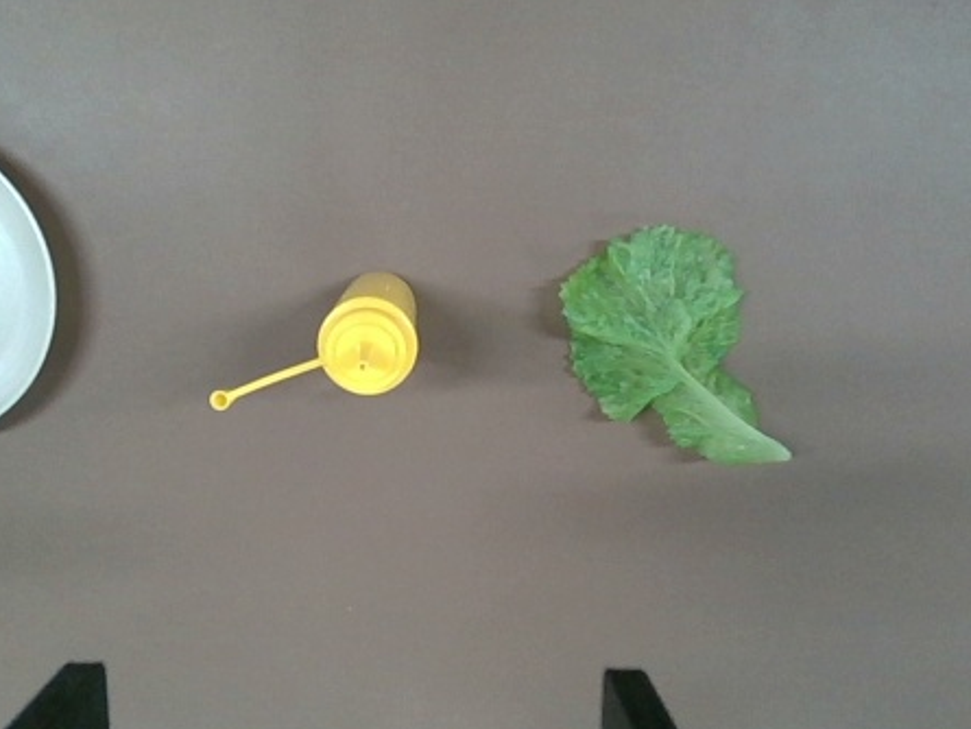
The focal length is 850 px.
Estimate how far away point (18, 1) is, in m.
0.503
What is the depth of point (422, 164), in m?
0.522
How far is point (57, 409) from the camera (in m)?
0.556
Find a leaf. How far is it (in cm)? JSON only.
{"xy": [653, 306], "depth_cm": 52.1}
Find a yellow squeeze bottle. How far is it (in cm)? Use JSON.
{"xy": [365, 343], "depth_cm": 39.1}
